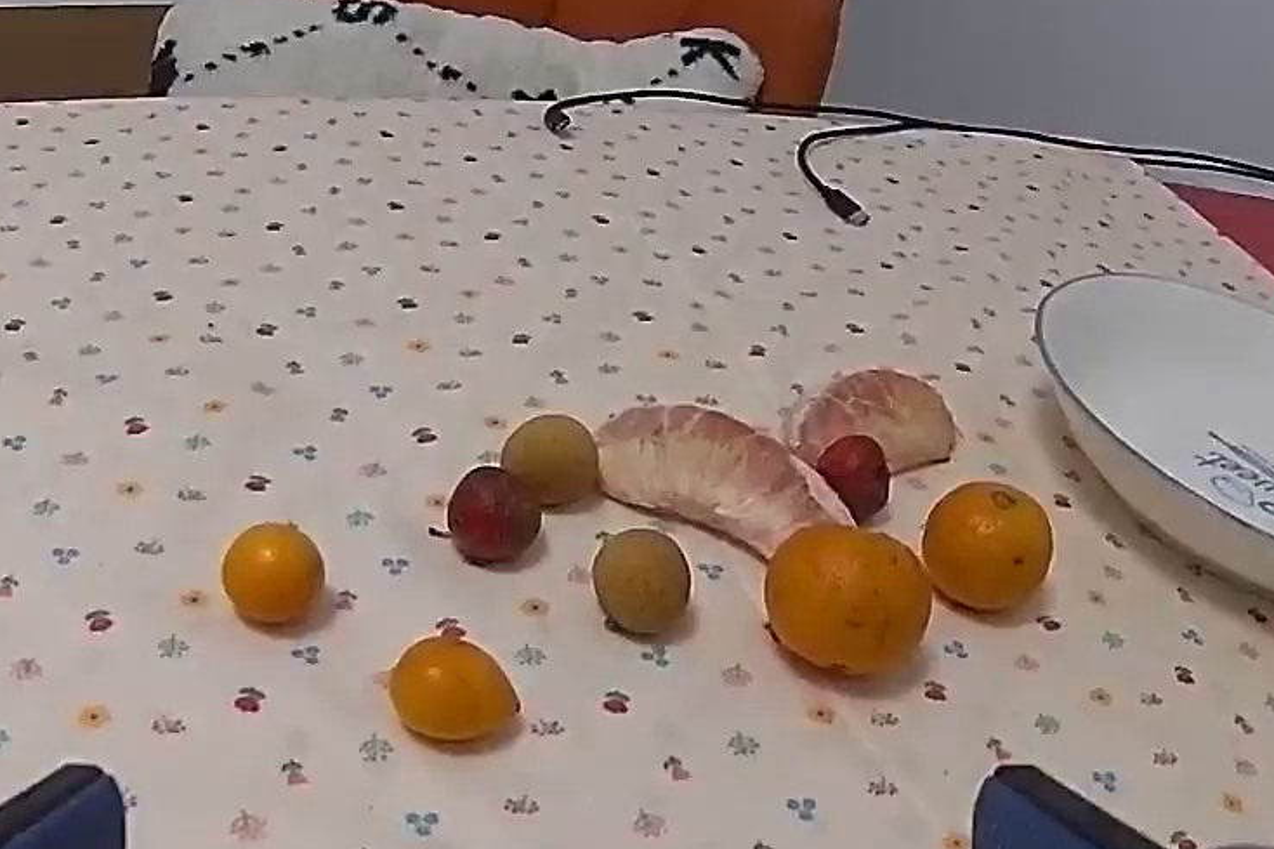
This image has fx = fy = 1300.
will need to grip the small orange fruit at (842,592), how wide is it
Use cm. Approx. 4.3cm
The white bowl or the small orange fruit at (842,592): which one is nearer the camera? The small orange fruit
